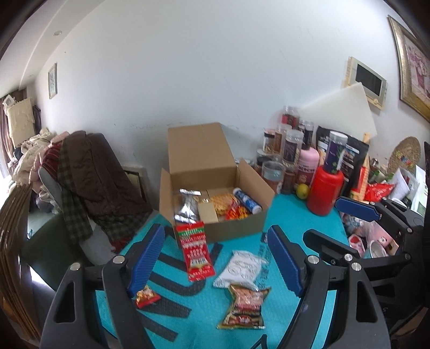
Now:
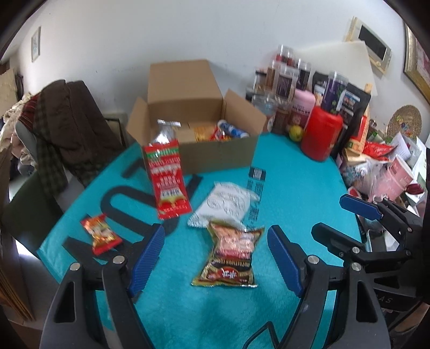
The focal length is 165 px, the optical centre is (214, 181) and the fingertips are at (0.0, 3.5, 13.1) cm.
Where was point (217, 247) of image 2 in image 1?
[236, 302]
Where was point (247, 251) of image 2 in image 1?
[258, 305]
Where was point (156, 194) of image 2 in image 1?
[186, 261]
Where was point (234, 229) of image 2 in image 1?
[248, 290]
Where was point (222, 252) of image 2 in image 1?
[240, 305]
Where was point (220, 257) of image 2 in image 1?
[238, 309]
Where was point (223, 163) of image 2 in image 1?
[240, 233]
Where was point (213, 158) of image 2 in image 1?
[231, 231]
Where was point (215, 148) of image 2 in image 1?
[233, 224]
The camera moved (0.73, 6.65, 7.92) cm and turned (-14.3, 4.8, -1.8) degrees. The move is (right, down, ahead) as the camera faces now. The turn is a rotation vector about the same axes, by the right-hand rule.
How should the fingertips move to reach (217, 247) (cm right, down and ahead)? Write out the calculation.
In image 1: (236, 302)
Lens distortion: too large to triangulate
Estimated depth: about 20.5 cm
Right of the camera: about 0.4 cm
Down from the camera: about 8.7 cm
Offset = (right, down, depth) - fingertips = (0.4, 8.7, 20.5) - (0.0, 3.5, 13.1) = (0.4, 5.2, 7.4) cm
Between the fingers? no
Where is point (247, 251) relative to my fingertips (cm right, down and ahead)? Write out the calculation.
In image 1: (258, 305)
Lens distortion: too large to triangulate
Estimated depth: about 19.4 cm
Right of the camera: about 4.2 cm
Down from the camera: about 9.0 cm
Offset = (right, down, depth) - fingertips = (4.2, 9.0, 19.4) - (0.0, 3.5, 13.1) = (4.2, 5.5, 6.3) cm
Between the fingers? no
